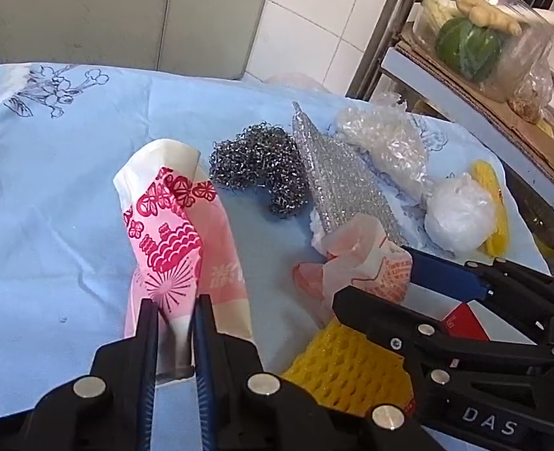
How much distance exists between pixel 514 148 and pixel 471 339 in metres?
0.459

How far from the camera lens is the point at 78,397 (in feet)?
0.228

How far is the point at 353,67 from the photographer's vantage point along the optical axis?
997 mm

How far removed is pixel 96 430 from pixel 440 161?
0.389 metres

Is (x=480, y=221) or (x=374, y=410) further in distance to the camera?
(x=480, y=221)

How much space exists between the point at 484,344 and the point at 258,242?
5.95 inches

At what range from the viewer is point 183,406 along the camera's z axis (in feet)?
0.560

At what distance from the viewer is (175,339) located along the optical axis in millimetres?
119

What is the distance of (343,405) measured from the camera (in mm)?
162

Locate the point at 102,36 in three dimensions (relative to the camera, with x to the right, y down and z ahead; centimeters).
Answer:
(-32.0, -36.7, 65.9)

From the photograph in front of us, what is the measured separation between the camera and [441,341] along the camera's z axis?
0.460 feet

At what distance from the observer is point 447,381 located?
0.119 m

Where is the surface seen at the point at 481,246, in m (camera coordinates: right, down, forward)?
(0.191, 0.020, 0.337)

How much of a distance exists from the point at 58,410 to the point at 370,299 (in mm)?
135

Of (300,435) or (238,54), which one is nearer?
(300,435)

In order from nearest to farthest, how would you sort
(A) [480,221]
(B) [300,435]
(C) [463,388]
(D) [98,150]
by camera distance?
(B) [300,435] < (C) [463,388] < (D) [98,150] < (A) [480,221]

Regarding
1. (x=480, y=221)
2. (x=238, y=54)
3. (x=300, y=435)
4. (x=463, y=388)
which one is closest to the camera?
(x=300, y=435)

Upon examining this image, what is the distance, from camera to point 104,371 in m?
0.084

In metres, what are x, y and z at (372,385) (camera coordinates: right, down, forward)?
(0.046, 0.070, 0.167)

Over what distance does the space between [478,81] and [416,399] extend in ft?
1.733

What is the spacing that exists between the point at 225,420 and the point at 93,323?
130 millimetres

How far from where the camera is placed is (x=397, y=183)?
12.87 inches

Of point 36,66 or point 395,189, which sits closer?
point 36,66
